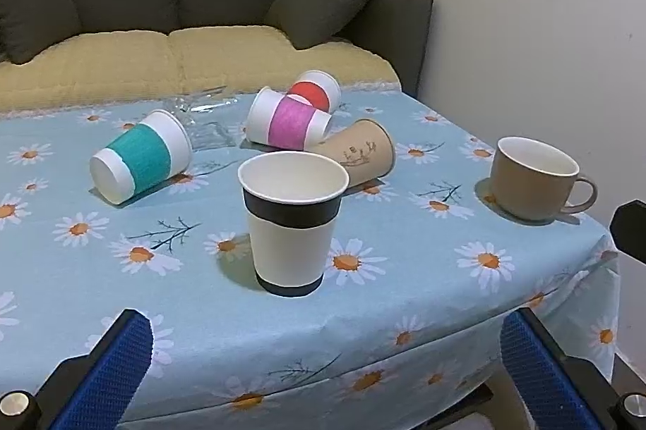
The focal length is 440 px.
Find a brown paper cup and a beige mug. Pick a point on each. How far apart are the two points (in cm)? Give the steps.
Brown paper cup: pixel (363, 149), depth: about 45.1 cm
Beige mug: pixel (532, 174), depth: about 42.0 cm
Difference across the image: about 17.8 cm
Depth difference = 45.1 - 42.0 = 3.1 cm
Distance = sqrt(difference across the image^2 + depth difference^2) = sqrt(17.8^2 + 3.1^2) = 18.1 cm
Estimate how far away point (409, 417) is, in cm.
45.0
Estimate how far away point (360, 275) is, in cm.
35.5
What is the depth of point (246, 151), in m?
0.533
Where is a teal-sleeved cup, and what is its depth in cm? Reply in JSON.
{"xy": [152, 151], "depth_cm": 40.4}
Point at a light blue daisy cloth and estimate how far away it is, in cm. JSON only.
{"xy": [7, 269], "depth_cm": 29.5}
